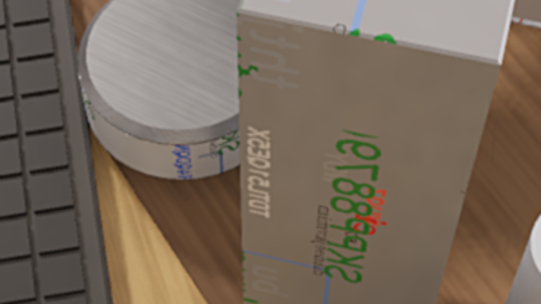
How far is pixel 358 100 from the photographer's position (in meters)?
0.331

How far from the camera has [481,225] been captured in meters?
0.517

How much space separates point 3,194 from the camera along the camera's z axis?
1.663 feet

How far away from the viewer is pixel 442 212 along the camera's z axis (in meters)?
0.366

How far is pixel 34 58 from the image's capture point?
54.5cm

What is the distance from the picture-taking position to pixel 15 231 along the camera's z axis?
49.8 centimetres

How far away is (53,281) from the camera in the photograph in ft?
1.595

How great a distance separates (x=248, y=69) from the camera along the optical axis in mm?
332
